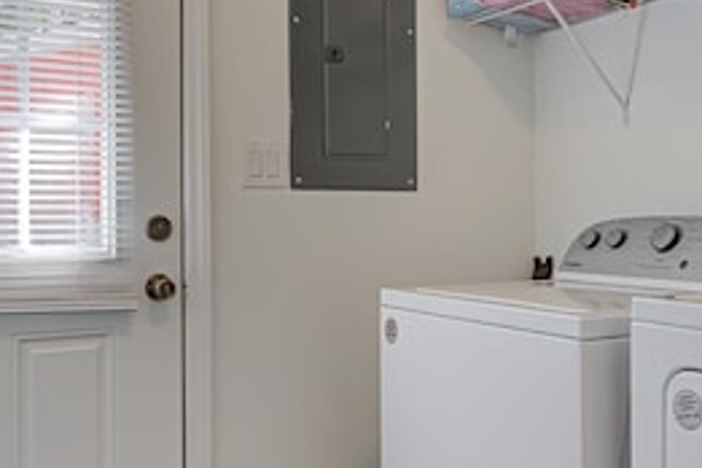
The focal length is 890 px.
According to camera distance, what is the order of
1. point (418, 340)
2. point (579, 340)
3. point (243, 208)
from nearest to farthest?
point (579, 340), point (418, 340), point (243, 208)

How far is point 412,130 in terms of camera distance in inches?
95.2

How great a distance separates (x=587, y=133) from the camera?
2.42 metres

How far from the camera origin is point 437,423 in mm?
1781

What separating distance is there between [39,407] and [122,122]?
2.16 ft

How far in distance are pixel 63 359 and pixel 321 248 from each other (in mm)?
678

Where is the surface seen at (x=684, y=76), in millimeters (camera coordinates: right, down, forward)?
(806, -381, 2129)

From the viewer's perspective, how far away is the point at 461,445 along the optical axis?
5.62ft

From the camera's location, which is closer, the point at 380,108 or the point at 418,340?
the point at 418,340

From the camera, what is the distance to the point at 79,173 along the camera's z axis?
2.01 metres

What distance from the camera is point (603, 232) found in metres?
2.07

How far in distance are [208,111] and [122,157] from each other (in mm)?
231

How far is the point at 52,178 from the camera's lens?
1980mm

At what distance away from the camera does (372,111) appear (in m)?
2.36

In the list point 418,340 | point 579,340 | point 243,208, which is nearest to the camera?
point 579,340

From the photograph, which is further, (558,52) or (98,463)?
(558,52)

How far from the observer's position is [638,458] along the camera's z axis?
1.34 metres

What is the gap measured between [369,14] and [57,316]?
3.59 feet

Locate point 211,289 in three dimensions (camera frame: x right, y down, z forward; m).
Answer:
(-0.33, 0.13, 2.16)

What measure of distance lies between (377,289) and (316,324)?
194mm

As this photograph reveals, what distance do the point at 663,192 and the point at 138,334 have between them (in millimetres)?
1311

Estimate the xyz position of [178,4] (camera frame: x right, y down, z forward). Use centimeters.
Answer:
(-41, -54, 211)

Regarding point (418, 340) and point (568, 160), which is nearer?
point (418, 340)
